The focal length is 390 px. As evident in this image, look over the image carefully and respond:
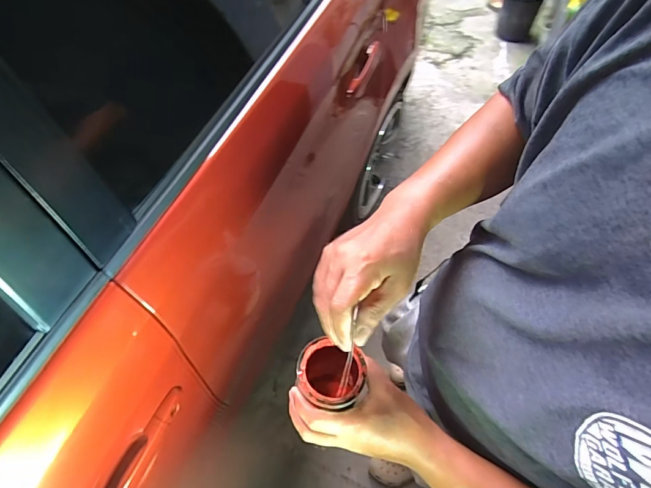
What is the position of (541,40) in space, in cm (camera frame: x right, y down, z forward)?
(122.8, -115.9, 222.7)

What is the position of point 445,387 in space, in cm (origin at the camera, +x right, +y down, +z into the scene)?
(12.9, 15.4, 42.2)

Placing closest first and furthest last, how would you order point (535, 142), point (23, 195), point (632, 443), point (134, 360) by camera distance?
point (632, 443)
point (535, 142)
point (23, 195)
point (134, 360)

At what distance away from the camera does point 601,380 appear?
0.27 meters

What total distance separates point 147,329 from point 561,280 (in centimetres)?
47.6

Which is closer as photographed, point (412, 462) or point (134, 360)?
point (412, 462)

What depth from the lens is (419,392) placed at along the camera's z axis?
593mm

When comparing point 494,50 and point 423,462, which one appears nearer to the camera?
point 423,462

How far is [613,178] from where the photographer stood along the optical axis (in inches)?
9.79

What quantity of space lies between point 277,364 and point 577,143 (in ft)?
4.18

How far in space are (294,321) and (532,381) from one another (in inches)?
49.68

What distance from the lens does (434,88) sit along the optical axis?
2.19 meters

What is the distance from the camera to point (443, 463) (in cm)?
39.1

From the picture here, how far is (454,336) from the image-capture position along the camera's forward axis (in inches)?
15.67

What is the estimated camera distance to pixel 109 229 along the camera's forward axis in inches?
18.60

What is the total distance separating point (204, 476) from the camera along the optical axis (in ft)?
4.24

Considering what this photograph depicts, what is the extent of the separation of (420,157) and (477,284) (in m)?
1.66

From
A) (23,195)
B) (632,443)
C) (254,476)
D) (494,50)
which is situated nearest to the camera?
(632,443)

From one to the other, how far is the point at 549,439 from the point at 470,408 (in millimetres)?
87

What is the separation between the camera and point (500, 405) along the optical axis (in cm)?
33.8

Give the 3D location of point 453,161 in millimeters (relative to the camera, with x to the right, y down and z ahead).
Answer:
(133, -86, 410)

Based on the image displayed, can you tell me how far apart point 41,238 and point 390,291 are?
1.198 feet

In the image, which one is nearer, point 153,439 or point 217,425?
point 153,439
